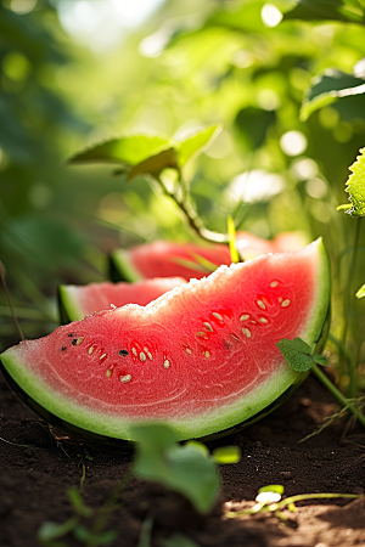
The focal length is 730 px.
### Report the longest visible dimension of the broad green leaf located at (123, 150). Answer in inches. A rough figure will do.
3 inches

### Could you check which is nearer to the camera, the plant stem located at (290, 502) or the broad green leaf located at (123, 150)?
The plant stem

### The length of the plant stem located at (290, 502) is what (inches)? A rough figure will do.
3 inches

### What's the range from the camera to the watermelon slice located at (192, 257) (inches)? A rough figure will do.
29 inches

